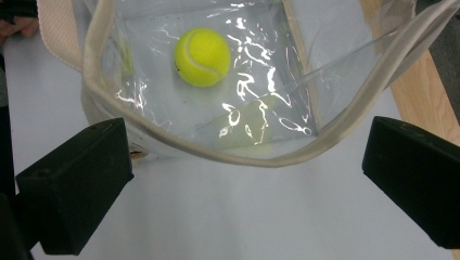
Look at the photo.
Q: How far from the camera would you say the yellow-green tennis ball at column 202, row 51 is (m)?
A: 0.255m
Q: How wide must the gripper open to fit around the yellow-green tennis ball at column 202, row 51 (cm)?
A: 6.4cm
